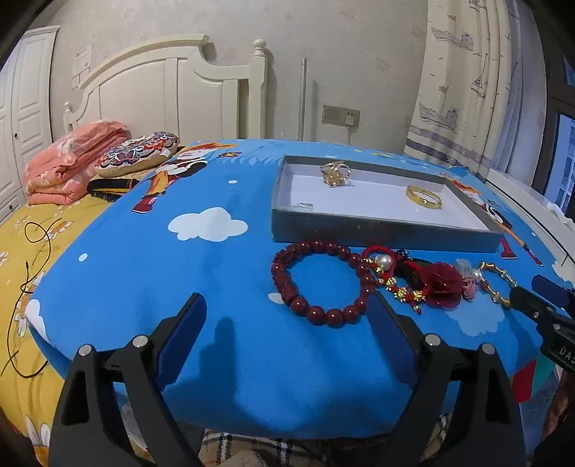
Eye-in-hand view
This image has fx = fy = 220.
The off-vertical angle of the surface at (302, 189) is 89 degrees.
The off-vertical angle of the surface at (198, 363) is 90 degrees.
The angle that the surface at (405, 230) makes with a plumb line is 1 degree.
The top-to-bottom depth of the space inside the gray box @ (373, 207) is 0.030 m.
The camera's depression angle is 36 degrees.
